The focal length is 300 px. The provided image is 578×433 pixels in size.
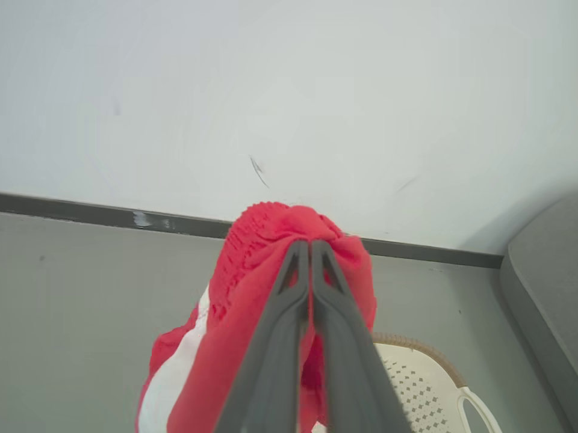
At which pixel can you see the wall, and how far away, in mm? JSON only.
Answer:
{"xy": [315, 90], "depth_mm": 368}

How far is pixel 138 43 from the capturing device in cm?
33.2

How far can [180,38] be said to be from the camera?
12.90 inches

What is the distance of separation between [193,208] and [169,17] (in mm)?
292

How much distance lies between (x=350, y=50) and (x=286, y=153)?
0.17 metres

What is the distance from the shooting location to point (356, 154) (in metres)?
0.44

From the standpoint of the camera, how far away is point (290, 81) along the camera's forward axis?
0.36 meters

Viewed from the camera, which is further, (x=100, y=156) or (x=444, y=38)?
(x=100, y=156)

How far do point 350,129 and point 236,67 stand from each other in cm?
16.7

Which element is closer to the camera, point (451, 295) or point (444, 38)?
point (444, 38)

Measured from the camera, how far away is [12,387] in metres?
0.35

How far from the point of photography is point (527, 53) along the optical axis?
0.32 metres

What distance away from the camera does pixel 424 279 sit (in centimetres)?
58.5

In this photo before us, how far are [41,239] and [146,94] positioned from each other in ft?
1.04

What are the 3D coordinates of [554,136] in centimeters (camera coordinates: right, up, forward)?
(40.1, 12.2, 40.0)

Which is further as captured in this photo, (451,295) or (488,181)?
(451,295)

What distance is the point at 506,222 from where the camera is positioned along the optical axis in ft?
1.77

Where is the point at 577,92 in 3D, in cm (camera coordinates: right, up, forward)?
(39.2, 17.0, 34.9)
